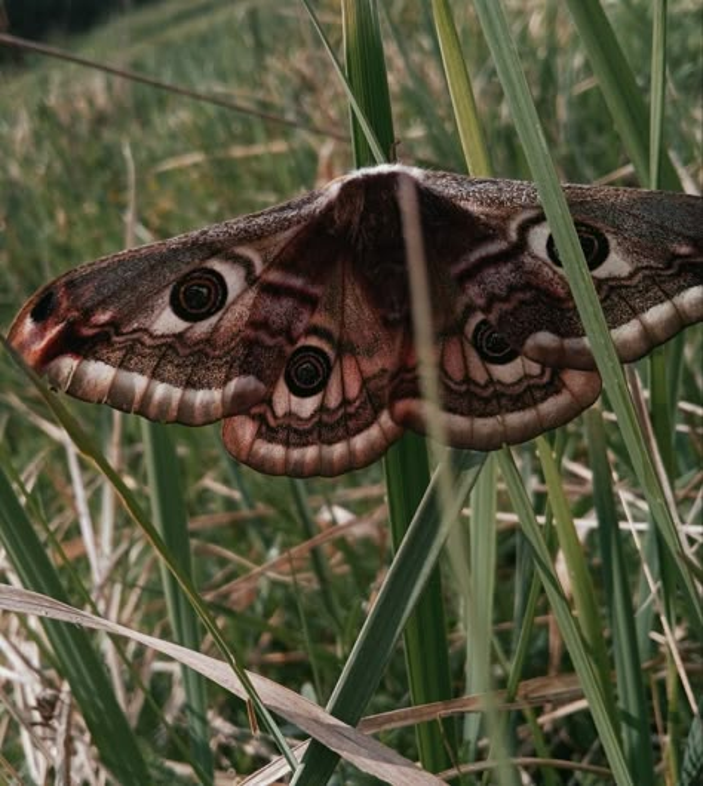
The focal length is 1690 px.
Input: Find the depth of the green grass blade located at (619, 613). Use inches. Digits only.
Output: 7.1
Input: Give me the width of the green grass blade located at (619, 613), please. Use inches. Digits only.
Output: 0.1
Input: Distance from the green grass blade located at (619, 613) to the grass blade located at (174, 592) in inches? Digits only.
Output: 2.0
